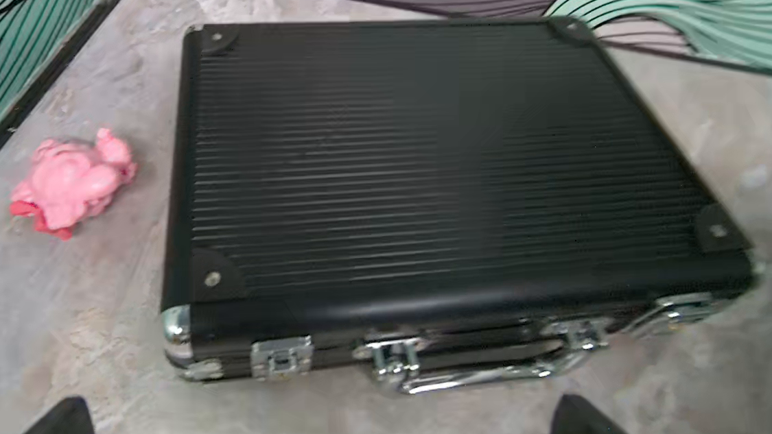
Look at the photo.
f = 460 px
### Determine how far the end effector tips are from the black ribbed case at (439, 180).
16.8 cm

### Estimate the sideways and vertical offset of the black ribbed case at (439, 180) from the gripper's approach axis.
right: 6.4 cm, down: 3.7 cm

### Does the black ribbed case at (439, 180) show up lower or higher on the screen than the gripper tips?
higher

